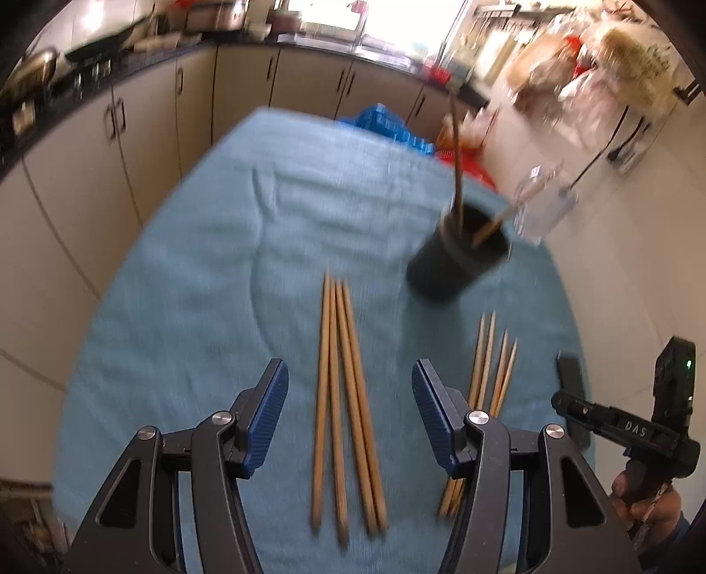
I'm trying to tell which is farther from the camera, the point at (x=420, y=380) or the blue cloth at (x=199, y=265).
the blue cloth at (x=199, y=265)

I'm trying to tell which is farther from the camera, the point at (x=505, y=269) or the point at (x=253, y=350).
the point at (x=505, y=269)

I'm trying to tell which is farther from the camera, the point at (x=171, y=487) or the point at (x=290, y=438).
the point at (x=290, y=438)

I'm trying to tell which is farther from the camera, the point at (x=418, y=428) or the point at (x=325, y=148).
the point at (x=325, y=148)

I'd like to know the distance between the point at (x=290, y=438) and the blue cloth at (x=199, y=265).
7.3 in

